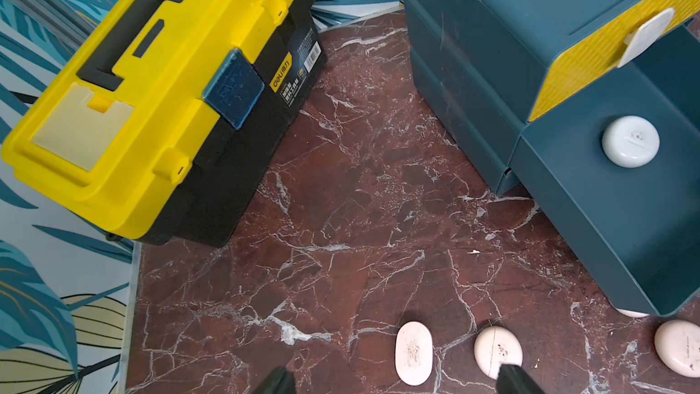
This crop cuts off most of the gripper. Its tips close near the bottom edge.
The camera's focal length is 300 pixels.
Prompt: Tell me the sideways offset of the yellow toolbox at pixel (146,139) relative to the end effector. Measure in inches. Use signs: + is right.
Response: -9.2

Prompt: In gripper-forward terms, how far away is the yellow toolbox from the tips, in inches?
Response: 8.6

